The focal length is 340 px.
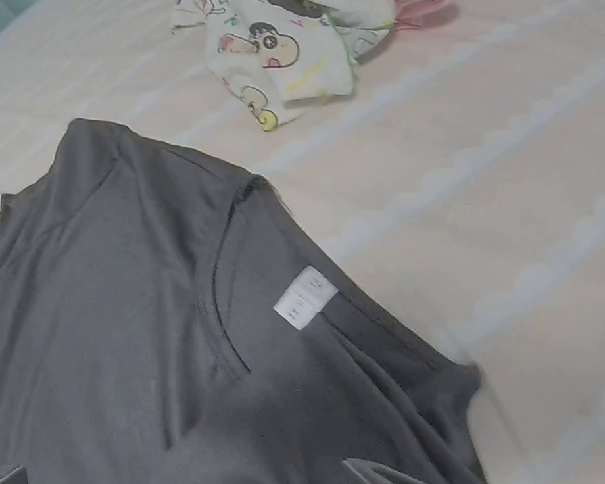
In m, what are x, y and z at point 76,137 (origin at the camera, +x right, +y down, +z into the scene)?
(-0.189, -0.102, 0.253)

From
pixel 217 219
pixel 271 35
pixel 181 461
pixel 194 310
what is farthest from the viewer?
pixel 271 35

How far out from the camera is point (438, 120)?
0.239m

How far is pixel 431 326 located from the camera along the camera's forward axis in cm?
17.9

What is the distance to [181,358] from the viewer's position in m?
0.175

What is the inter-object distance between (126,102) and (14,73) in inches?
16.09

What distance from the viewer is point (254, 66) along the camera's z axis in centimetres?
24.9

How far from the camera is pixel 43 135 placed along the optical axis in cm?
32.0

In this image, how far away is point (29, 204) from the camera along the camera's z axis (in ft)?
0.807

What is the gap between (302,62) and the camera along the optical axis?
238 millimetres

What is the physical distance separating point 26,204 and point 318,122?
0.866ft

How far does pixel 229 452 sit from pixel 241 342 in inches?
2.33

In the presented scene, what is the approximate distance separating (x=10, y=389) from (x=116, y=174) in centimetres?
19.7

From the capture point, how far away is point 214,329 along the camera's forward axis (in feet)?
0.603

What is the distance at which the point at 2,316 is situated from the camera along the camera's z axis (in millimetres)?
203

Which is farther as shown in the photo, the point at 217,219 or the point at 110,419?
the point at 217,219

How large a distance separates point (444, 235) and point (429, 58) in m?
0.157

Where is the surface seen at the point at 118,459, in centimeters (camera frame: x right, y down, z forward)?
(-9.7, 12.4, 14.8)

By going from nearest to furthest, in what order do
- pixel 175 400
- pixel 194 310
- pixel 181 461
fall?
1. pixel 181 461
2. pixel 175 400
3. pixel 194 310

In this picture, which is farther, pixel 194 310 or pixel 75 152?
pixel 75 152

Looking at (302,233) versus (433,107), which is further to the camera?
(433,107)

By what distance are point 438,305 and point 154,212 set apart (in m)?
0.184

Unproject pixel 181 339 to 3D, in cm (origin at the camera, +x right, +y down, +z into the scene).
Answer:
(-6.7, 5.5, 18.0)
